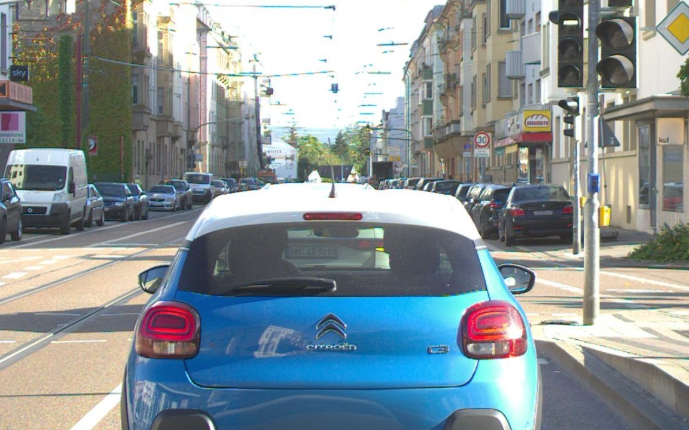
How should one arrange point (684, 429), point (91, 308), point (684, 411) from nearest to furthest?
1. point (684, 429)
2. point (684, 411)
3. point (91, 308)

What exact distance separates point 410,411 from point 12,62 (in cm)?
6416

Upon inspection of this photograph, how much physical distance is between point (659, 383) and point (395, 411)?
5.97 metres

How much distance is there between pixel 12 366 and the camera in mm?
17172

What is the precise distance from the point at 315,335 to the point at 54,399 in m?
6.47

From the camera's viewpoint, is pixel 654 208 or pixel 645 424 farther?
pixel 654 208

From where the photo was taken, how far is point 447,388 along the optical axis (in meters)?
7.73

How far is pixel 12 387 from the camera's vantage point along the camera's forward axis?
14758 mm

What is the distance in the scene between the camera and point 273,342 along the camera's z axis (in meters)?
7.78

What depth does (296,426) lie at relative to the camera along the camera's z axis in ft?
25.3

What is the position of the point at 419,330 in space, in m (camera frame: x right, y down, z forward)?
(0.29, 0.44, 7.79)

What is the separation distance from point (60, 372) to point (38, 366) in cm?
27

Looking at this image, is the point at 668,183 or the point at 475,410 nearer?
the point at 475,410

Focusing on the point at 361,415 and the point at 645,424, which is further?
the point at 645,424

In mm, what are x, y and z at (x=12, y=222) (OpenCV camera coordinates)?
(-7954, 175, 49290)

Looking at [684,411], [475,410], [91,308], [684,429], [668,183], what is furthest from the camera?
[668,183]

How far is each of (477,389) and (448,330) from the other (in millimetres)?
245

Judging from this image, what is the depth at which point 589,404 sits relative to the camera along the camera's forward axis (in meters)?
13.8

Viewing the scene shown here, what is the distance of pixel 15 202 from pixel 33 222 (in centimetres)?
171

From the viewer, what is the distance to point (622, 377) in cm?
1426

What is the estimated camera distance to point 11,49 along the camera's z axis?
70441 millimetres

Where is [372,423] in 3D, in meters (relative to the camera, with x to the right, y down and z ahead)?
(0.11, 0.79, 7.79)

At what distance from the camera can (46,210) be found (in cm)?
5839
